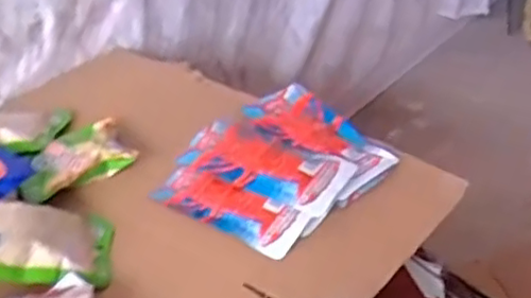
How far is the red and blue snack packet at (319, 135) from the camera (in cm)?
84.2
